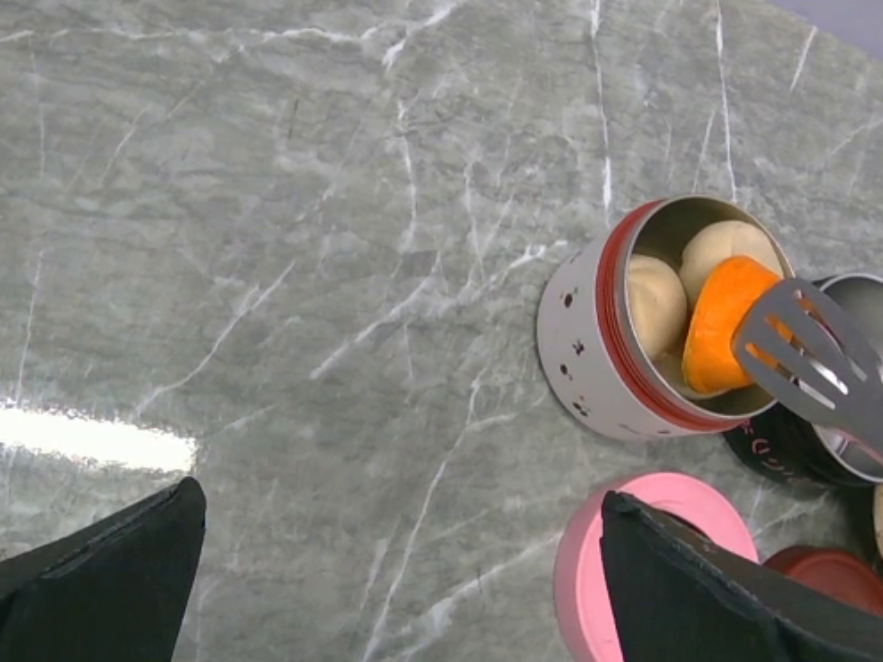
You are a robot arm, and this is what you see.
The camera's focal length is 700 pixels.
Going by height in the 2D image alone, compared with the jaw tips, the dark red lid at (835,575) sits lower.
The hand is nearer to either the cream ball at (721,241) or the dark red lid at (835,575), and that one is the cream ball.
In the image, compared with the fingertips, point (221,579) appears lower.
